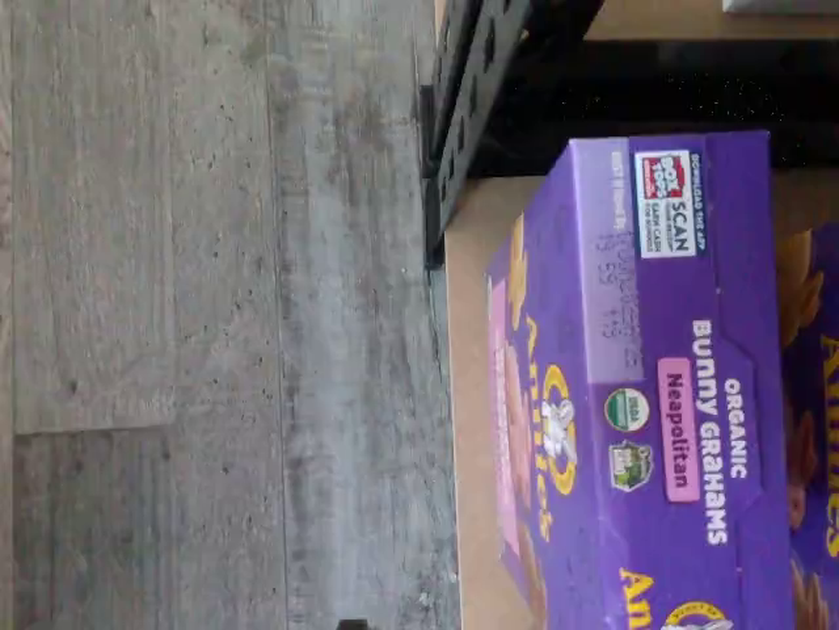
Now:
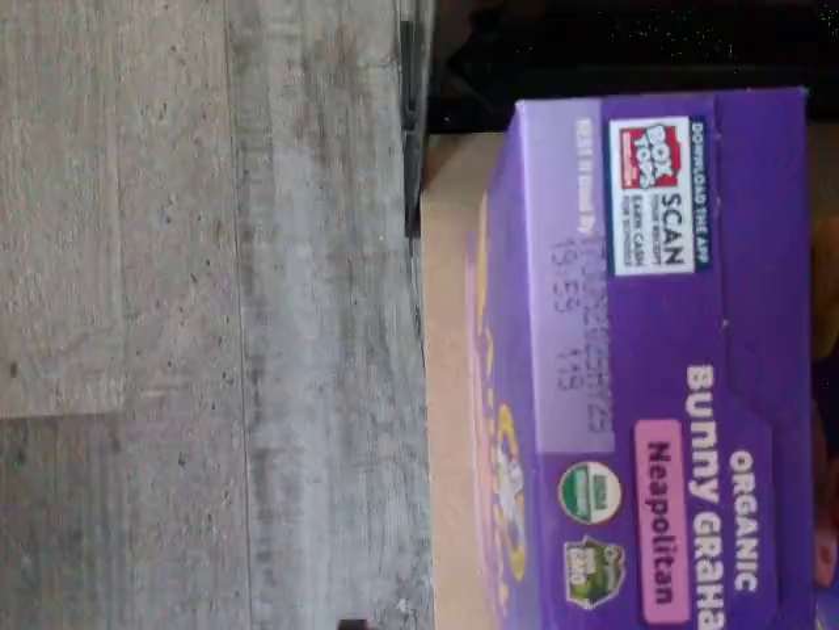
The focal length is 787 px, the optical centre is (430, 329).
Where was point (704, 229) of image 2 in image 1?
[701, 226]
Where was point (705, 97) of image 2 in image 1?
[700, 138]
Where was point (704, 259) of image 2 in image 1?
[702, 246]
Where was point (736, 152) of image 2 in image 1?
[721, 174]
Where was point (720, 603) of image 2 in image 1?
[721, 486]
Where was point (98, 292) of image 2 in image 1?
[153, 317]
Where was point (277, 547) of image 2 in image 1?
[311, 546]
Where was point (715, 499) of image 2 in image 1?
[715, 413]
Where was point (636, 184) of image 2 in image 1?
[654, 195]
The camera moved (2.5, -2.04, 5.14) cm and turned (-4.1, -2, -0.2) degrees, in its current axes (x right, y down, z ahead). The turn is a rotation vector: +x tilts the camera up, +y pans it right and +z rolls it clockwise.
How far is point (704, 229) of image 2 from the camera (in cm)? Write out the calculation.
Match in image 1: (701, 226)
Lens distortion: small
Without the rotation = (701, 226) rotated by (4.1, 2, 0.2) degrees = (736, 167)
Disparity in y = 167 - 229 = -62 px
Pixels from centre = 167 - 329 = -162 px
Depth = (focal length · move down - pixels from centre · move ahead) / disparity = (787 · (-2.04) - (-162) · 5.14) / (-62) = (-1605.48 - (-832.68)) / (-62) = -772.8 / (-62) = 12.5 cm
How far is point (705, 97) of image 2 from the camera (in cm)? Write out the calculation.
Match in image 1: (700, 138)
Lens distortion: small
Without the rotation = (700, 138) rotated by (4.1, 2, 0.2) degrees = (738, 75)
Disparity in x = 738 - 705 = 33 px
Pixels from centre = 738 - 430 = 308 px
Depth = (focal length · move right - pixels from centre · move ahead) / disparity = (787 · 2.5 - 308 · 5.14) / 33 = (1967.5 - 1583.12) / 33 = 384.38 / 33 = 11.6 cm
